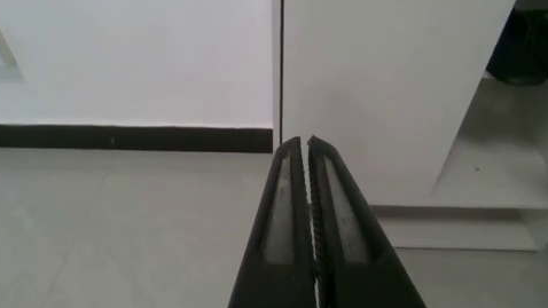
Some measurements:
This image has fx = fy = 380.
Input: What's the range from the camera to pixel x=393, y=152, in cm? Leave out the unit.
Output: 50.6
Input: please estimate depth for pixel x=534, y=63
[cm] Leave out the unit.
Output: 48.3
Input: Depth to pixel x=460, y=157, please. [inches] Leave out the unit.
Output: 25.4
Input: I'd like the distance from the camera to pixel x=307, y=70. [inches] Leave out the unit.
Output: 16.6
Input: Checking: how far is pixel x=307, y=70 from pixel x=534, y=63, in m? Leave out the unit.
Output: 0.308
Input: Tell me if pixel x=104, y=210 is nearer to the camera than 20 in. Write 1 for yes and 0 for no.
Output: 0
